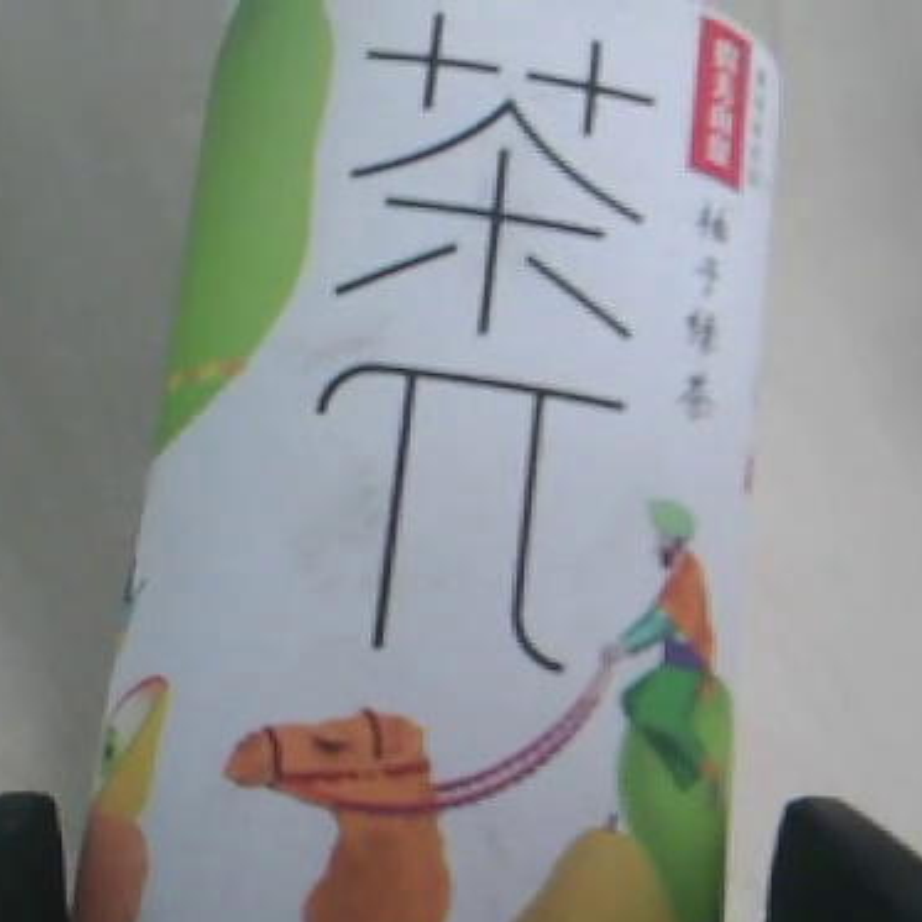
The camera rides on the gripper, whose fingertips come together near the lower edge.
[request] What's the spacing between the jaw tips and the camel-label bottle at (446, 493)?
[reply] 41 millimeters
